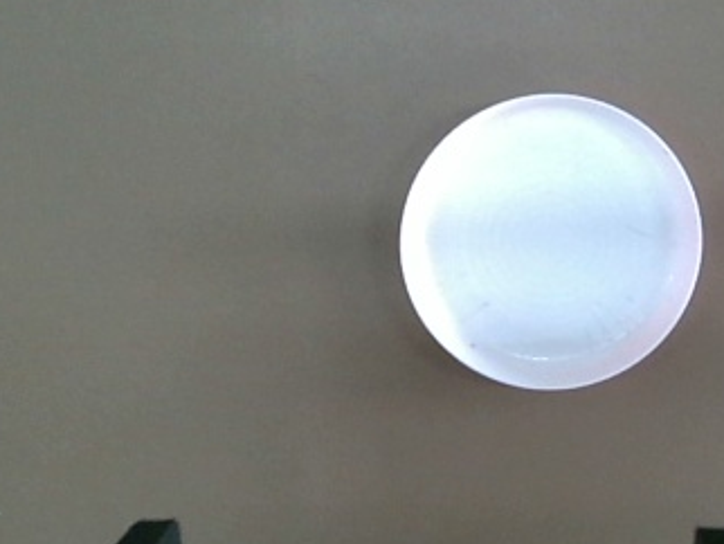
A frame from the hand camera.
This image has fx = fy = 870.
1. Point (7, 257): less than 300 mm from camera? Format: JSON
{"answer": false}
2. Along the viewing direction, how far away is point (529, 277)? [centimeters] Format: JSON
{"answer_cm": 54.3}
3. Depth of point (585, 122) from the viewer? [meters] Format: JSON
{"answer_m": 0.510}
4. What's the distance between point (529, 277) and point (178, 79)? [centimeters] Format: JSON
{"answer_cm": 24.8}
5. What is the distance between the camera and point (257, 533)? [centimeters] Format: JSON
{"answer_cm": 61.6}
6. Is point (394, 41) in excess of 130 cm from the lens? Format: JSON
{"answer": false}
